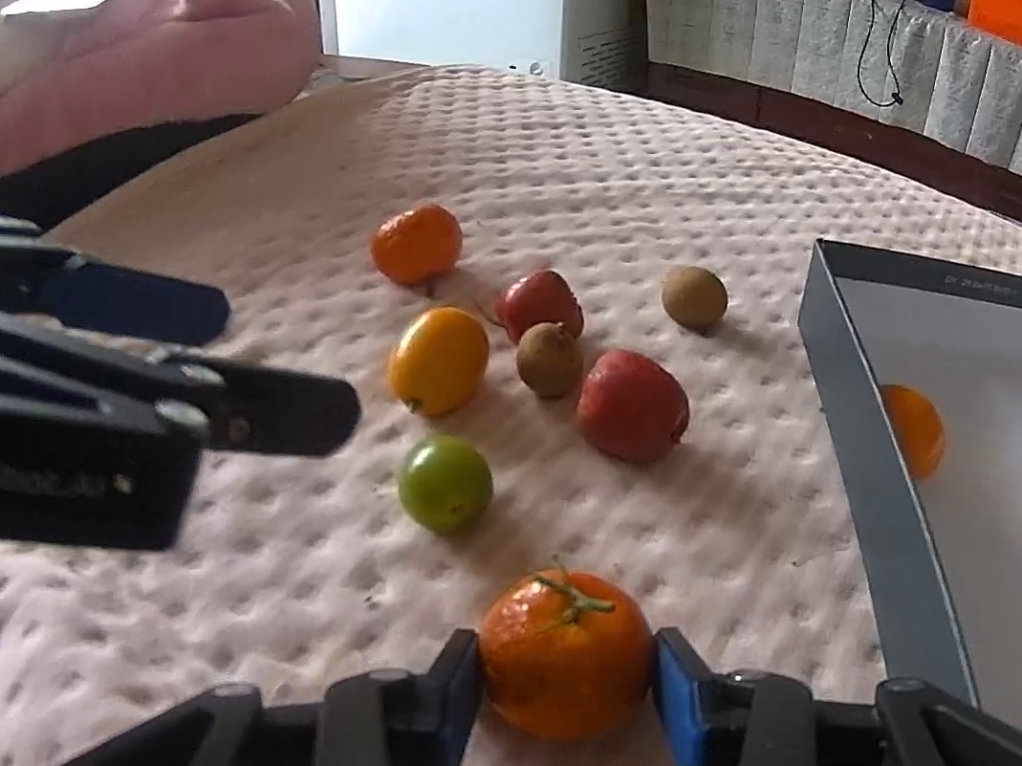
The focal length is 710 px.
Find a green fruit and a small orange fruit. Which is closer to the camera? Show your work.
Green fruit: pixel (447, 481), depth ≈ 19.4 cm
Small orange fruit: pixel (416, 248), depth ≈ 28.4 cm
Compare the depths: 19.4 < 28.4
Closer: green fruit
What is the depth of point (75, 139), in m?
0.337
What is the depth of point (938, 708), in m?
0.079
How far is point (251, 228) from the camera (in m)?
0.336
